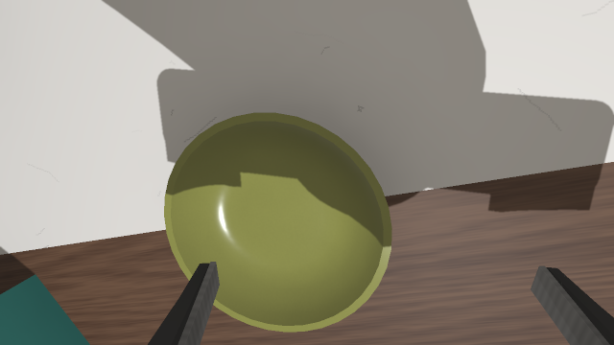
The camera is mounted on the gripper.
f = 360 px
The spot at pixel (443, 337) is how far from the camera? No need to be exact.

The spot at pixel (443, 337) sits about 0.16 m away.

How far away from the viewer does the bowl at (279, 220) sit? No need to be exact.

Roughly 0.15 m from the viewpoint.

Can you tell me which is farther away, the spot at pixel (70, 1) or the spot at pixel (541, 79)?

The spot at pixel (70, 1), I'd say.

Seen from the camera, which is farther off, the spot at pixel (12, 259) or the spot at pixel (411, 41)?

The spot at pixel (12, 259) is the more distant one.

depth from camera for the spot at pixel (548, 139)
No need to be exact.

Roughly 0.13 m.

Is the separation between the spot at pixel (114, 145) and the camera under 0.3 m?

Yep

